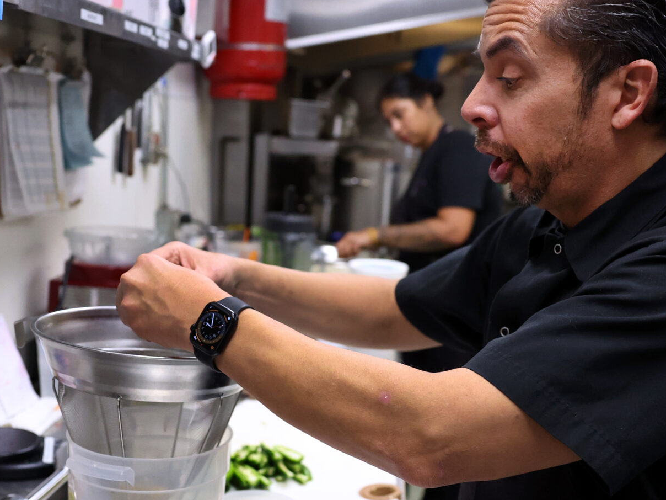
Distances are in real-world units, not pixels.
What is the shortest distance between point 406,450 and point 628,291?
0.28 metres

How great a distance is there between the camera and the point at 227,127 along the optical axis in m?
4.57

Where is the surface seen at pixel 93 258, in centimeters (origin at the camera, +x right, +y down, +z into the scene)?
(-62, 2, 234)

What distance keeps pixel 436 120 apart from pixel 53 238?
219 centimetres

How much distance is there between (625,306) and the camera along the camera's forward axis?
94 cm

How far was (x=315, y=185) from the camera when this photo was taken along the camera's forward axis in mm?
5053

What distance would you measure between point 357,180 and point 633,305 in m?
4.30

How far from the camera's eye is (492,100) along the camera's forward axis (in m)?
1.13

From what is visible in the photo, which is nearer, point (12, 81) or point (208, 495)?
point (208, 495)

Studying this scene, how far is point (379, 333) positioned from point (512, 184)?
0.47m

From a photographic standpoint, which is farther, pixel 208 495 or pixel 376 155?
pixel 376 155

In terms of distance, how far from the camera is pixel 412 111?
13.0ft

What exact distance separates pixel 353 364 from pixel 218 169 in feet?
12.3

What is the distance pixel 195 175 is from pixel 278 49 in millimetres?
671

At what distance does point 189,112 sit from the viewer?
3.96 meters

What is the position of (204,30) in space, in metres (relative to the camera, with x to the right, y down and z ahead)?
(-0.44, -0.75, 3.17)

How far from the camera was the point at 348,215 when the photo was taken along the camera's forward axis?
17.3 ft

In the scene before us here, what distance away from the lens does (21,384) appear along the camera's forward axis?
1.90 m

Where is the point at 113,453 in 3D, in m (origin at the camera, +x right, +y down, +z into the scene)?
(-0.29, 0.27, 1.16)

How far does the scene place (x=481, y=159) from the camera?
3790 millimetres

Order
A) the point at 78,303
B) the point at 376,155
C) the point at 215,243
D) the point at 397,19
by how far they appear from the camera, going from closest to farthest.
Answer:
1. the point at 78,303
2. the point at 215,243
3. the point at 397,19
4. the point at 376,155

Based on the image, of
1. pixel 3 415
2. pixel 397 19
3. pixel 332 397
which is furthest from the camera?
pixel 397 19

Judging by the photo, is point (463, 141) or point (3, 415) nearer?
point (3, 415)
